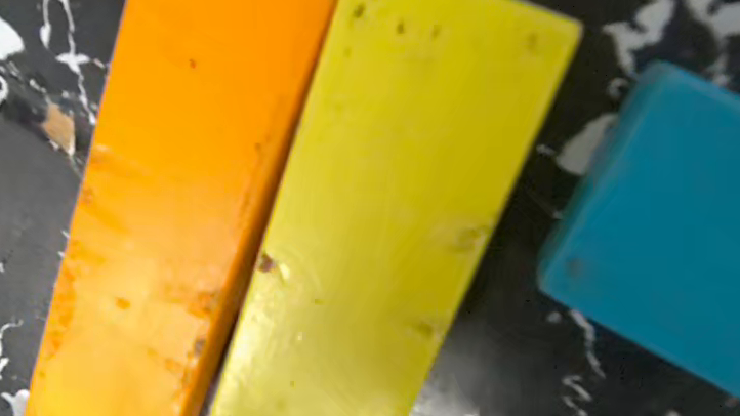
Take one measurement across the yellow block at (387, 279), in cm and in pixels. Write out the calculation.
Physical size ≈ 2.9 cm
Opposite edges: (265, 234), (457, 306)
Apparent size = √((457 - 265)² + (306 - 234)²) = 205 px
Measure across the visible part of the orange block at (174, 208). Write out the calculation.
Physical size ≈ 3.0 cm
Opposite edges: (83, 180), (259, 235)
Apparent size = √((259 - 83)² + (235 - 180)²) = 184 px
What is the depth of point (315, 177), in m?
0.097
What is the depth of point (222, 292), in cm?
10.8
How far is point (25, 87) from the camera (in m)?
0.123
